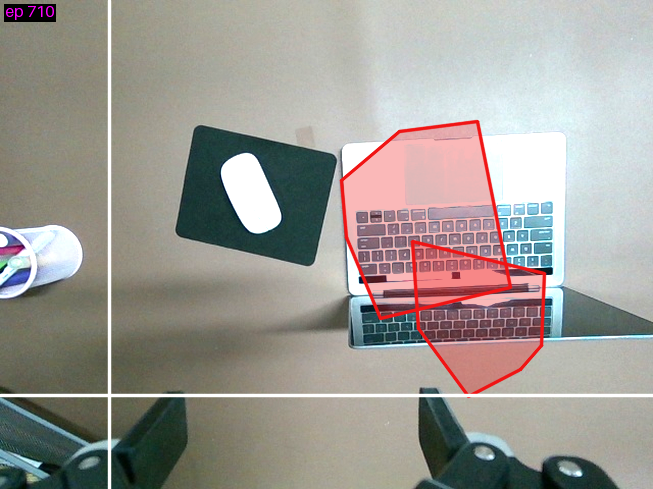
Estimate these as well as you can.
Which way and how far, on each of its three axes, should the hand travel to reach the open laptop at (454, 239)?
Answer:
right: 18.3 cm / up: 4.1 cm / forward: 39.0 cm
